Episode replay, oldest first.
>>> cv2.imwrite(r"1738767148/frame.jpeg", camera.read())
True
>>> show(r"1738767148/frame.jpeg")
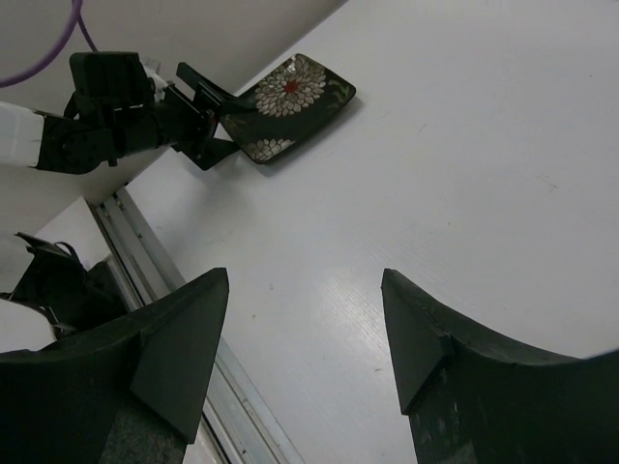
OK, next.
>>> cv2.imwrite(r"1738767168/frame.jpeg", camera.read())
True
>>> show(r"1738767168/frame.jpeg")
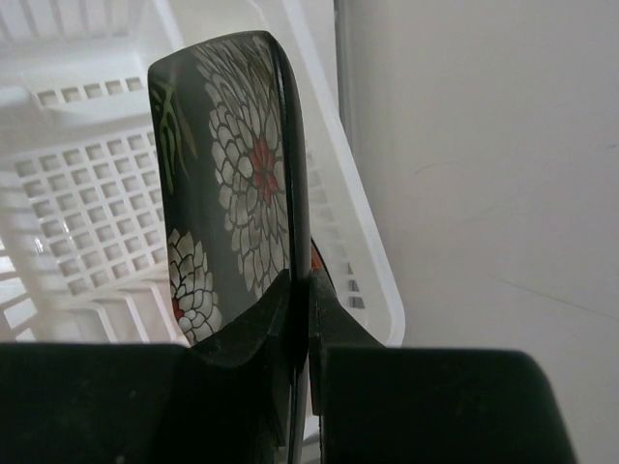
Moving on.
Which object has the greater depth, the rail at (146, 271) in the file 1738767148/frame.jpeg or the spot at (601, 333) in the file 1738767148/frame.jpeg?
The rail at (146, 271) in the file 1738767148/frame.jpeg.
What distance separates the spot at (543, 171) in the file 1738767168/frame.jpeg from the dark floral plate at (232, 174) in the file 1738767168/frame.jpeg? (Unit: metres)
0.278 m
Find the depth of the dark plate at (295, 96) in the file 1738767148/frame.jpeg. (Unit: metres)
That's 0.638 m.
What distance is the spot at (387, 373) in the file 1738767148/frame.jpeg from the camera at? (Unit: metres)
0.368 m from the camera.
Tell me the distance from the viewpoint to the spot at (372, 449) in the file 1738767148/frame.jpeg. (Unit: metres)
Close to 0.339 m.
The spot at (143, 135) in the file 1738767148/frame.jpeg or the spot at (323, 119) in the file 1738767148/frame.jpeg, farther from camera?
The spot at (323, 119) in the file 1738767148/frame.jpeg is deeper.
